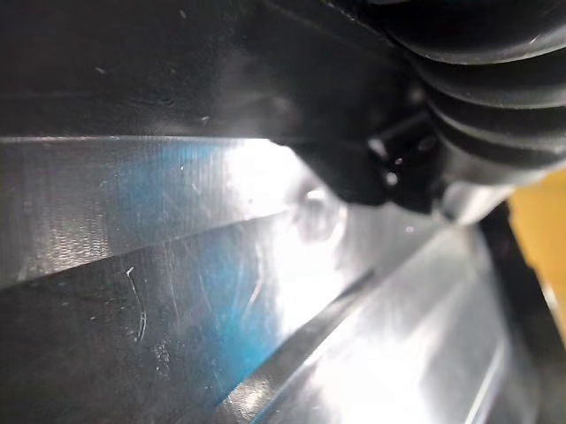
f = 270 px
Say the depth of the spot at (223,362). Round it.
8 centimeters
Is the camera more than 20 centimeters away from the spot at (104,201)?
no
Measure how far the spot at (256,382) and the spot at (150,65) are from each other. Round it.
9 centimeters
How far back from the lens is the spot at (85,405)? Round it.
6 centimeters
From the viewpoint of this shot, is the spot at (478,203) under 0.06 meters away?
no
